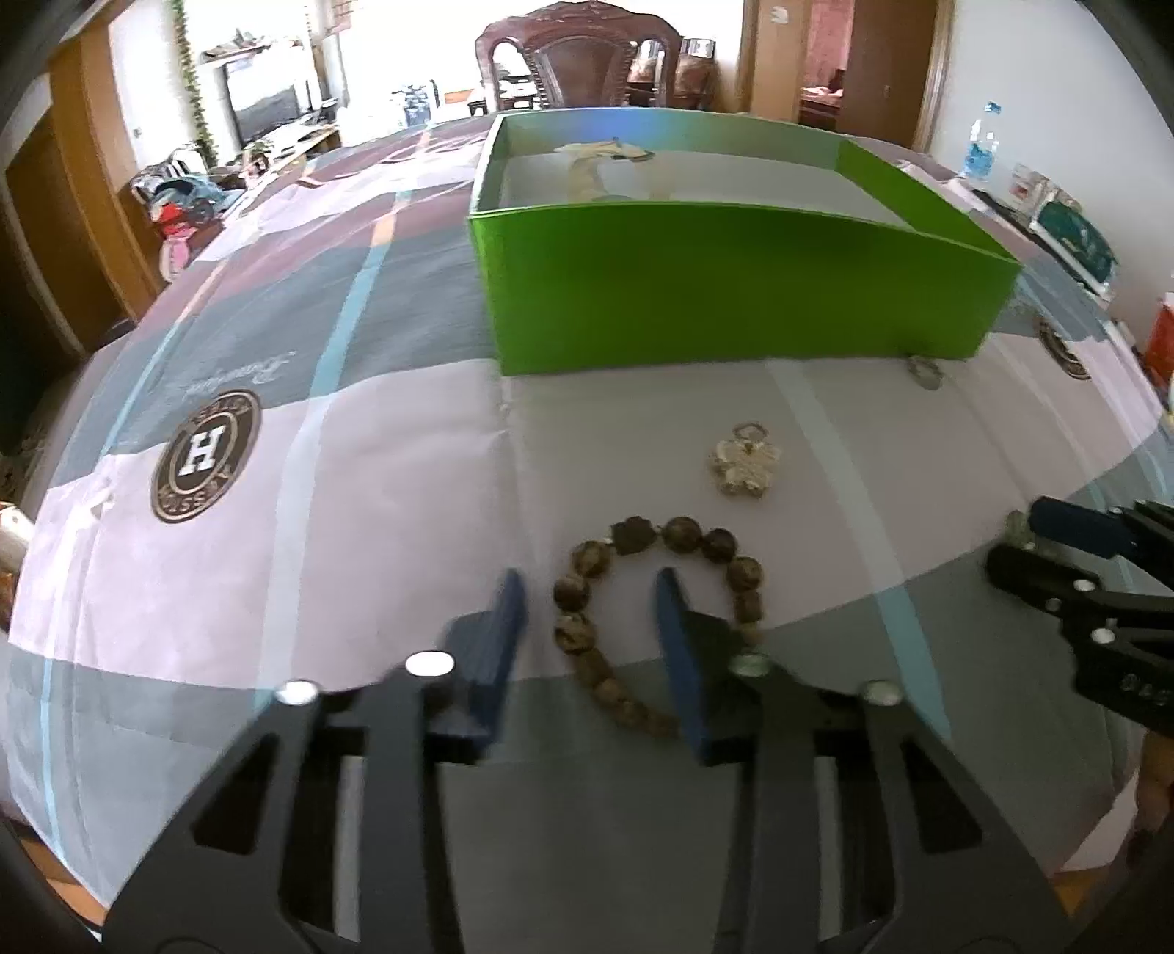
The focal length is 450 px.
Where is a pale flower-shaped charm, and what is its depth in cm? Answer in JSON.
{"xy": [743, 461], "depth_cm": 14.4}
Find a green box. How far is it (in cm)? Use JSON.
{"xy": [621, 282], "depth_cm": 14.8}
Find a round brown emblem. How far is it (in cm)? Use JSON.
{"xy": [202, 461], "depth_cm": 16.0}
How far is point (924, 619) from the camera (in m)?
0.116
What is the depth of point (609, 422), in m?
0.167
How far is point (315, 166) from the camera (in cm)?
46.8
